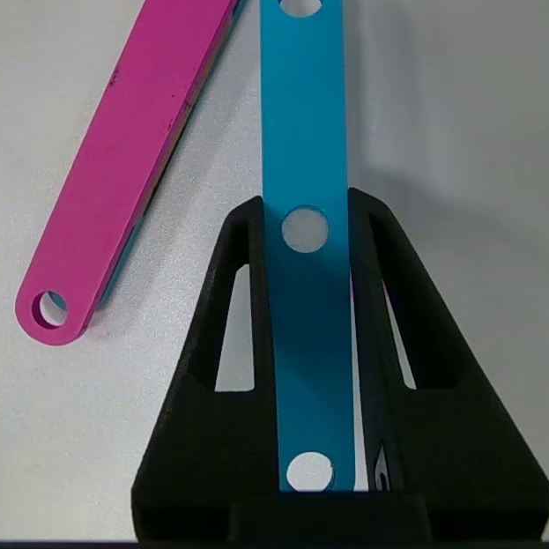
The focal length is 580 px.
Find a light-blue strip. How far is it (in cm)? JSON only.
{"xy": [303, 107], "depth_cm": 12.7}
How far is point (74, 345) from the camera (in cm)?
15.6
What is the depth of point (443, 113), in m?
0.140
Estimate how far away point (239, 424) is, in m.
0.081
